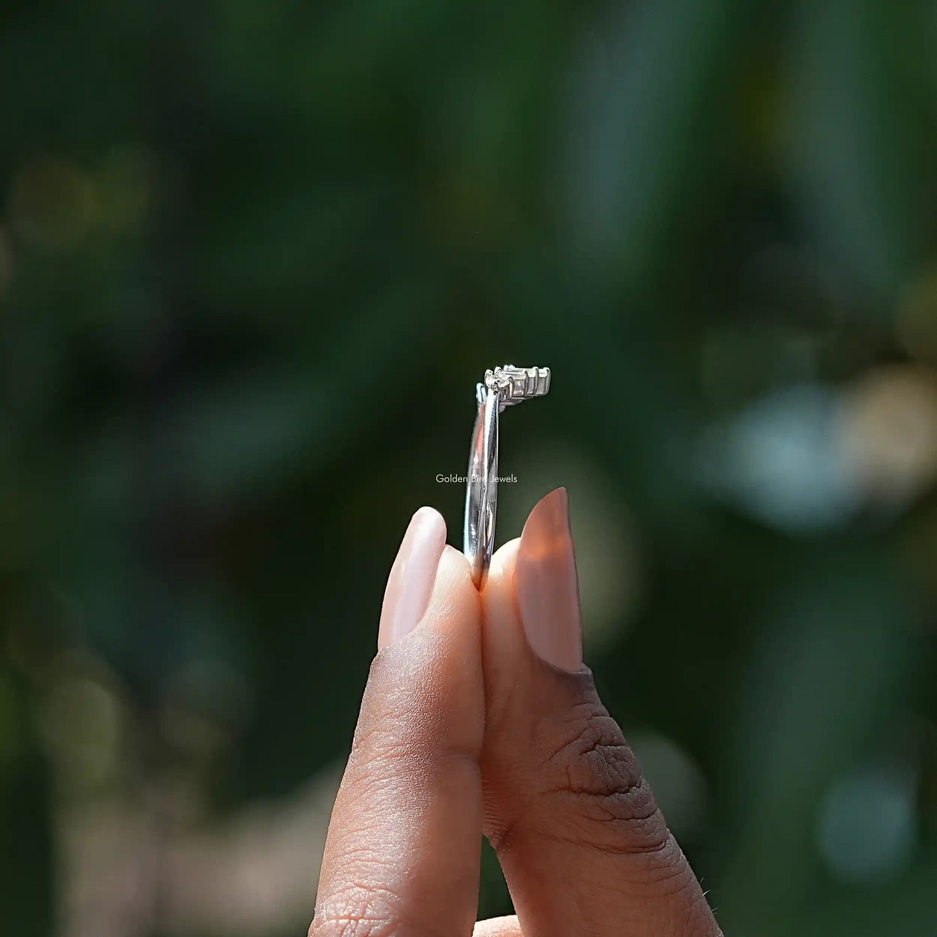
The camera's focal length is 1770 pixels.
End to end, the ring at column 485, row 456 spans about 1.9 cm.
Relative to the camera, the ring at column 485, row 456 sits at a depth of 15.4 cm.
